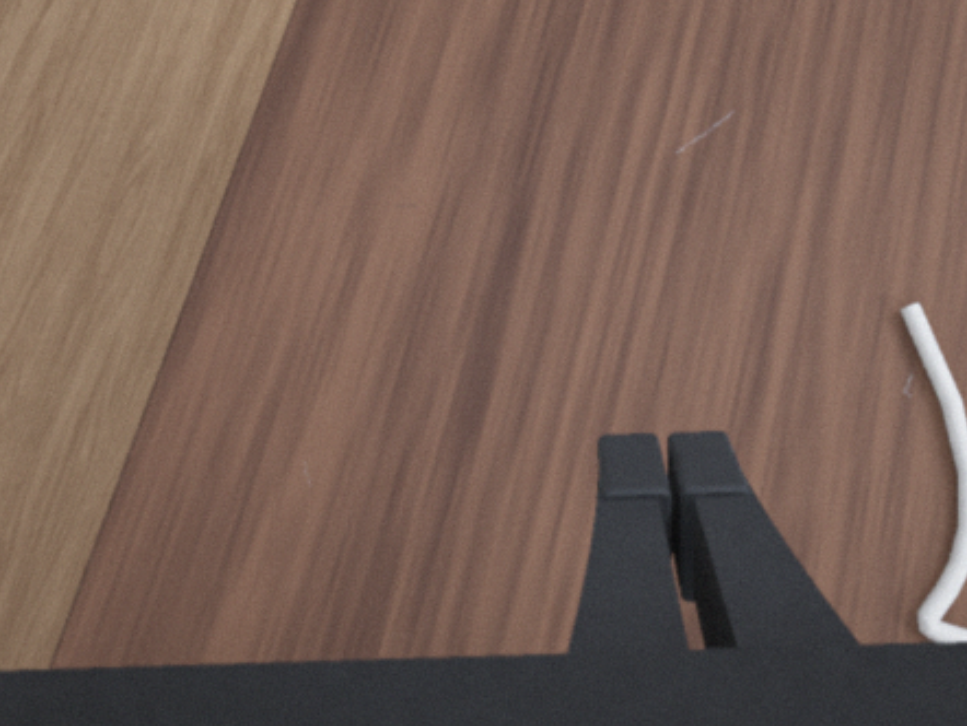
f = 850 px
If we only count the gripper's forward direction, how far is the spot at x=874, y=116 from the fingertips? (Unit: cm)
Answer:
Something like 15.4 cm.
The spot at x=874, y=116, left of the hand or right of it?
Answer:
The answer is right.
How far up or down in the gripper frame must the TCP shift to be aligned with the spot at x=874, y=116? (Unit: cm)
Answer:
3.8 cm up in the wrist view.
In the tool frame, what's the up/down move from the current aim to the spot at x=650, y=1? (Unit: cm)
Answer:
7.2 cm up in the wrist view.
Is the spot at x=650, y=1 still farther away than 30 cm along the line the tool tip is pointing? Answer yes or no.
Answer:
no
